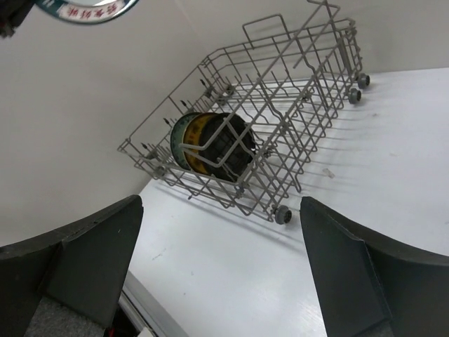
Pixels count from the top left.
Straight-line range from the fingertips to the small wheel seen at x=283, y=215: 35.7 cm.
